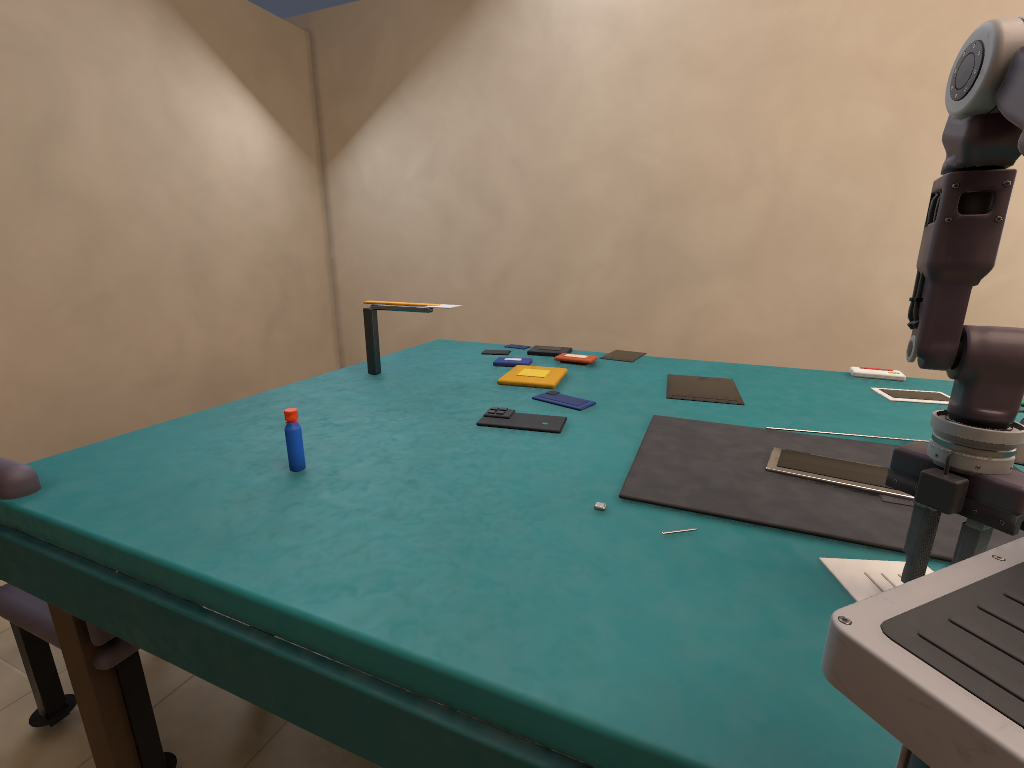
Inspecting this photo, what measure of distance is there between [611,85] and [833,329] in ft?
4.88

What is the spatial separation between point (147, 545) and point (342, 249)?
266.1 centimetres

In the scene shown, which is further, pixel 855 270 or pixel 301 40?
pixel 301 40

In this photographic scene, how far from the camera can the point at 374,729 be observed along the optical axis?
50.8cm

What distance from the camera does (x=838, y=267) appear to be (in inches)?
80.65

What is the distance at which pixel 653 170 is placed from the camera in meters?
2.23

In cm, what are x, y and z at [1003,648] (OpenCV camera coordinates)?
(20.1, 10.8, 19.6)

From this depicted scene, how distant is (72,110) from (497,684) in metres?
2.51

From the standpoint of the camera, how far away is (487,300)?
272.5cm

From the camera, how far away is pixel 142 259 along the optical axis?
208.7 centimetres

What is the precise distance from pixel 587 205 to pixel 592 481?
1881 millimetres

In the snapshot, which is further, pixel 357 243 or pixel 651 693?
pixel 357 243

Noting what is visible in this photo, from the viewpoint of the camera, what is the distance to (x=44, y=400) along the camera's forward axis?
6.000 feet

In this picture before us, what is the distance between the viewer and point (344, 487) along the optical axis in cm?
82.6

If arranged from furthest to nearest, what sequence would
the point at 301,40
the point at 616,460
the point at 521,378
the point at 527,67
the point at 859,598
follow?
the point at 301,40
the point at 527,67
the point at 521,378
the point at 616,460
the point at 859,598

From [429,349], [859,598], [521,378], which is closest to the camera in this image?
[859,598]

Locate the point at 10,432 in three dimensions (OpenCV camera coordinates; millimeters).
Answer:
(-1822, 176, 1749)

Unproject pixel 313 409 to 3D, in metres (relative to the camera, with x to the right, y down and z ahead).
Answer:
(-0.510, 0.065, 1.236)

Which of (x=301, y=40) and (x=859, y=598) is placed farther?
(x=301, y=40)

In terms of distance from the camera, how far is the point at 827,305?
2.10m

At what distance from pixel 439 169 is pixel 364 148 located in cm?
51.8

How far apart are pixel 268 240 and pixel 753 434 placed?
2.62m

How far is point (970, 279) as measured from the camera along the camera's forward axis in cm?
44.7
